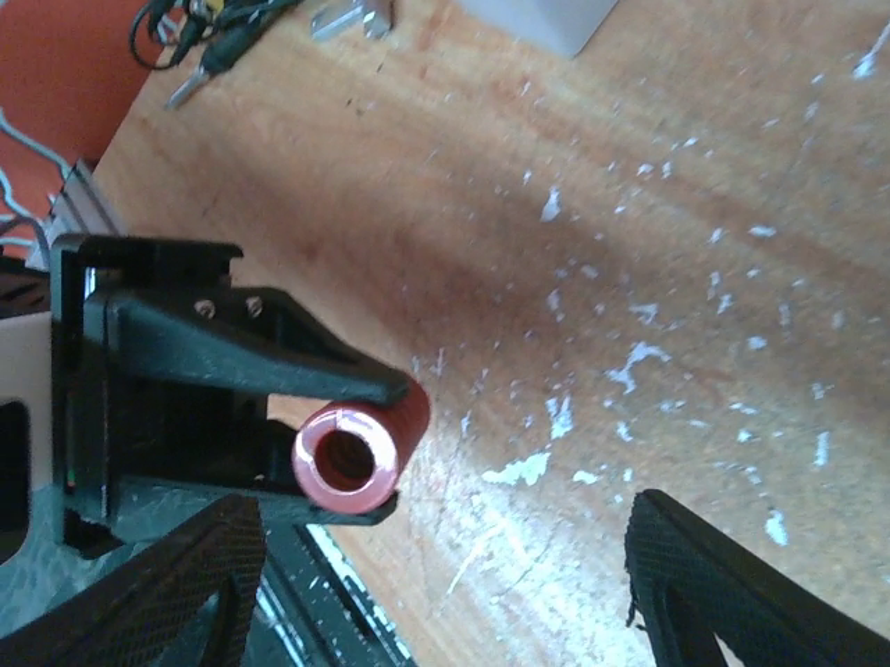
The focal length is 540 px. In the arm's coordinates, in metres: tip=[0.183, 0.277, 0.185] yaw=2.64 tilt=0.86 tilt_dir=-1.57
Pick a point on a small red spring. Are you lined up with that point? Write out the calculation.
Small red spring: pixel (353, 448)
Where the gripper would land if lowered vertically: (641, 490)
Offset right in the image: about -0.050 m
Offset up in the image: about 0.015 m
Image right, in the arm's axes = (cos(yaw), sin(yaw)) = (cos(2.64), sin(2.64)) = (-0.877, 0.481)
Image up, in the arm's axes = (-sin(yaw), cos(yaw)) = (-0.481, -0.877)
Move = offset right * image right + offset up * image up = -0.050 * (-0.877, 0.481) + 0.015 * (-0.481, -0.877) = (0.037, -0.037) m
Target = tip + move = (0.183, 0.277) + (0.037, -0.037) = (0.220, 0.240) m
Length of the move = sqrt(0.037^2 + (-0.037)^2) = 0.052 m
Lined up (within 0.02 m)? 0.052 >= 0.02, so no
